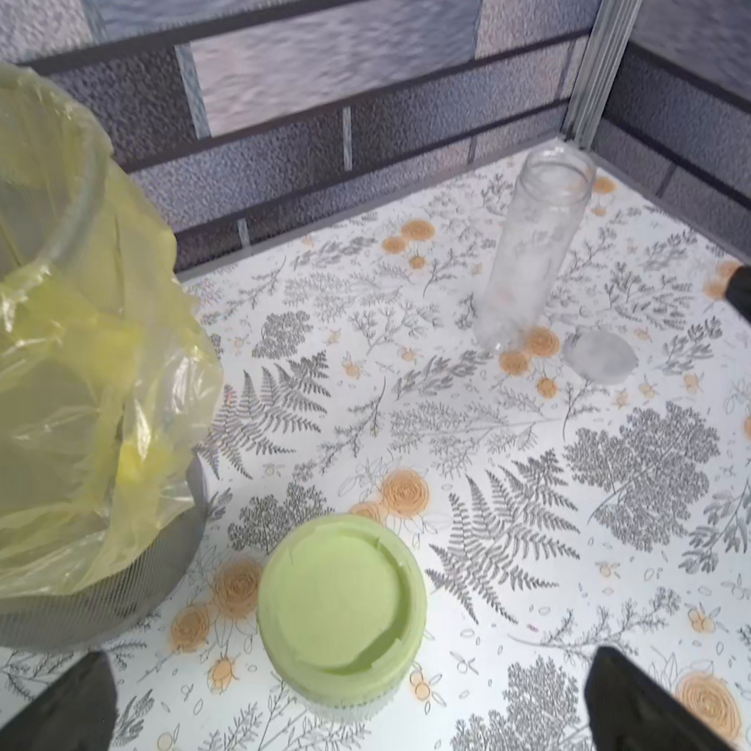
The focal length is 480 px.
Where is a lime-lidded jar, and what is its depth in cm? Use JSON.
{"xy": [342, 615], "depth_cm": 22.4}
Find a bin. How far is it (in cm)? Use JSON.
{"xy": [110, 600], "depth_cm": 30.6}
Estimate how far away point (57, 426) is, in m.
0.162
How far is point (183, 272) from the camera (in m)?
0.588
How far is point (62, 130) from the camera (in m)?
0.217
